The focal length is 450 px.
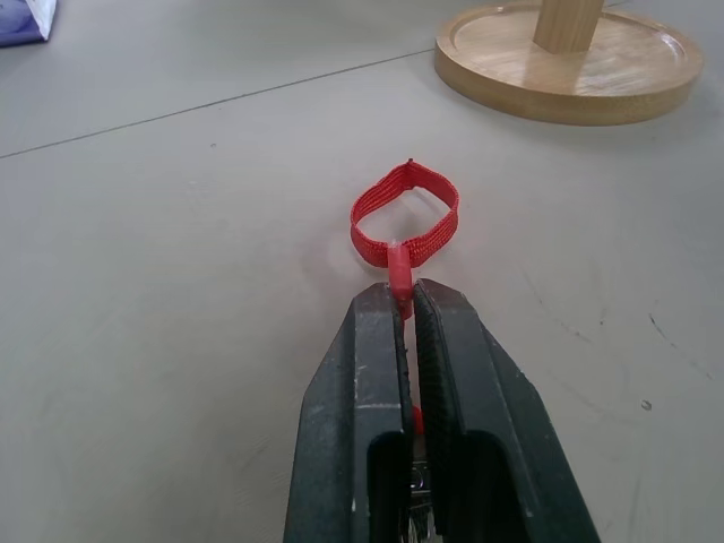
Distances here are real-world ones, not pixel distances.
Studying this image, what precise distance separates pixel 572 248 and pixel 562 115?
7.6 centimetres

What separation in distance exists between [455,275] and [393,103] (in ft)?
0.355

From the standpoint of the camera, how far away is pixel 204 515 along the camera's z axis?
0.086 metres

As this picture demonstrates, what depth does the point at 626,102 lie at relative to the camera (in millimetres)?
177

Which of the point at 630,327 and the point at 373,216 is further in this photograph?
the point at 373,216

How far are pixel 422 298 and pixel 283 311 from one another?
0.045 meters

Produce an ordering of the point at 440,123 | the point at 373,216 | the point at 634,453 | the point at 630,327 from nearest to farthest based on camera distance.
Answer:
1. the point at 634,453
2. the point at 630,327
3. the point at 373,216
4. the point at 440,123

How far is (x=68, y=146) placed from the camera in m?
0.186

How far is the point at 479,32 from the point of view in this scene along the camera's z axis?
0.748ft

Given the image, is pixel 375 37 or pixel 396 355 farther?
pixel 375 37

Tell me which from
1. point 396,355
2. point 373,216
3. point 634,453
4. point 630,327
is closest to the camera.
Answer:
point 396,355

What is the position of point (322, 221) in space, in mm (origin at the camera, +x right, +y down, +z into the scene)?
(-13, -17, 147)

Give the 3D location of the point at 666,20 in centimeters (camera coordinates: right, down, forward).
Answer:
(18.2, -15.1, 26.4)

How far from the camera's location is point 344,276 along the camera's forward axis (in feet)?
0.424

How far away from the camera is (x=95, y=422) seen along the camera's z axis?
0.101 m

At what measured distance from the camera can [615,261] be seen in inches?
5.21

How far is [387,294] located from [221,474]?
5.1cm

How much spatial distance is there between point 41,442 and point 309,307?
0.224 feet

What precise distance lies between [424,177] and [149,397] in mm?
102

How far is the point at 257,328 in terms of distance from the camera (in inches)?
4.63

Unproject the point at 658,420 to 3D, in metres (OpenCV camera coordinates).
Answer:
(0.067, 0.033, 0.099)

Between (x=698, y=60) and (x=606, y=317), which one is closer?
(x=606, y=317)

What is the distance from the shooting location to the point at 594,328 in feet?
0.385
